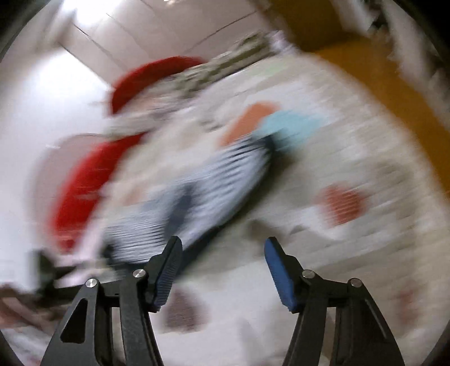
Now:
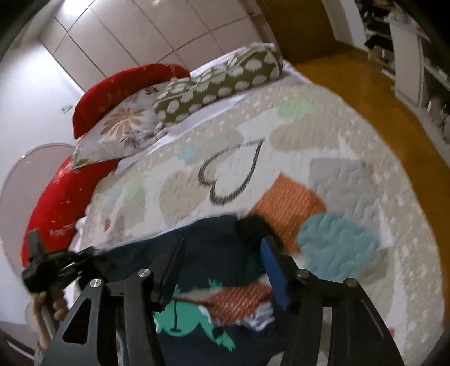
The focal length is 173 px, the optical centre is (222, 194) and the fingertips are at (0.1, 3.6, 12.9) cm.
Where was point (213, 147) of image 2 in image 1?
[215, 102]
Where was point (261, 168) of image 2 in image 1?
[244, 103]
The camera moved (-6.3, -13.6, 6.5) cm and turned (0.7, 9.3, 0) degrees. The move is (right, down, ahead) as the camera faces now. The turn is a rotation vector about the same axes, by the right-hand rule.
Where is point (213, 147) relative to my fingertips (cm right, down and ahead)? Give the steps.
In image 1: (215, 102)
Lens distortion: too large to triangulate
Depth ≈ 33.0 cm
Right of the camera = (x - centre x) × depth / focal length = (213 - 222) × 33.0 / 173 = -1.7 cm
Down from the camera = (y - centre y) × depth / focal length = (147 - 194) × 33.0 / 173 = -9.0 cm
Offset = (right, down, depth) - fingertips = (-1.7, -9.0, 33.0) - (0.1, 3.6, 12.9) = (-1.8, -12.6, 20.1) cm
Between the fingers? no
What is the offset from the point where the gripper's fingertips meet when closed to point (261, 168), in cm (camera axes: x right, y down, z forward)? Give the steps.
In image 1: (244, 103)
Lens distortion: too large to triangulate
Depth ≈ 24.4 cm
Right of the camera ≈ 5.7 cm
Down from the camera ≈ -3.7 cm
Offset = (right, down, depth) - fingertips = (5.7, -3.7, 24.4) - (0.1, 3.6, 12.9) = (5.6, -7.3, 11.5) cm
Between the fingers? no
